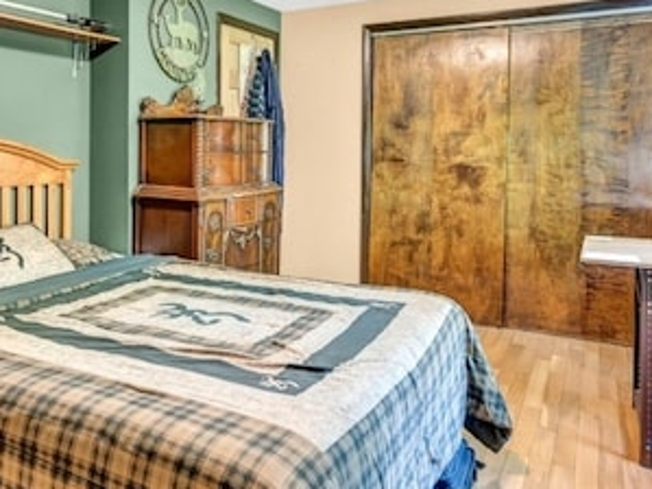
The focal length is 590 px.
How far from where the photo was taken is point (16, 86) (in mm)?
2823

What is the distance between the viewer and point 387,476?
5.18 ft

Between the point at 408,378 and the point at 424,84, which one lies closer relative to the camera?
the point at 408,378

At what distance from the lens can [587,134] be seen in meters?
4.06

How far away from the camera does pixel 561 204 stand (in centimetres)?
420

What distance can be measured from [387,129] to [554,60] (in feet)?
3.96

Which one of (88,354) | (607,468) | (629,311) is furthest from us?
(629,311)

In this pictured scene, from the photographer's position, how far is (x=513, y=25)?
162 inches

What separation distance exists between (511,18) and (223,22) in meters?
1.98

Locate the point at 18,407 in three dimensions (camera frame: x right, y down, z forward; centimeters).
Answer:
(-78, 41, 143)

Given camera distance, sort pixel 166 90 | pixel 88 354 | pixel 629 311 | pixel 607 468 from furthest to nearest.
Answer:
1. pixel 629 311
2. pixel 166 90
3. pixel 607 468
4. pixel 88 354

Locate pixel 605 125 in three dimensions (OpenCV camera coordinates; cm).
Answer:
(172, -79, 402)

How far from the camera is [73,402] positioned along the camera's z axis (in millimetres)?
1410

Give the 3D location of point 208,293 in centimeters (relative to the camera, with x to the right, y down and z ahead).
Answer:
(-50, 20, 243)

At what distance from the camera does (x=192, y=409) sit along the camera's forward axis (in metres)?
1.40

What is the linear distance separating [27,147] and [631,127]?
3625mm

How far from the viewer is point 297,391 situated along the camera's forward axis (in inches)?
61.1

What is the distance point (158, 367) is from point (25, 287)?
102 centimetres

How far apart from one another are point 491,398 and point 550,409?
80cm

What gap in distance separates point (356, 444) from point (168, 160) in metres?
2.32

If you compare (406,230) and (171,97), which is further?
(406,230)

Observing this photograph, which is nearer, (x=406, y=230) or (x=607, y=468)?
(x=607, y=468)

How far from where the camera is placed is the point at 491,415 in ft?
8.22
